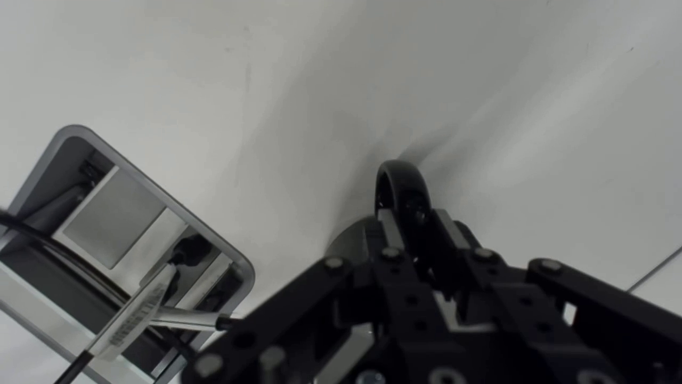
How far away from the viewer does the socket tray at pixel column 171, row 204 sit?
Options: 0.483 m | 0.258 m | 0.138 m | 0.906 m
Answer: 0.258 m
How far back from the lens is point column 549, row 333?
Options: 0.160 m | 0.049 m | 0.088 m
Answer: 0.088 m
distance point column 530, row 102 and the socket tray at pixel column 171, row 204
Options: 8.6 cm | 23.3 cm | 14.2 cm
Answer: 23.3 cm
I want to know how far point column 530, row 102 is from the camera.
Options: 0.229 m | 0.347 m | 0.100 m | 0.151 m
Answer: 0.229 m
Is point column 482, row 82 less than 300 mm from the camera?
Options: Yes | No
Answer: Yes
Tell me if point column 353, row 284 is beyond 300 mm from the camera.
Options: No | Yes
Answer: No
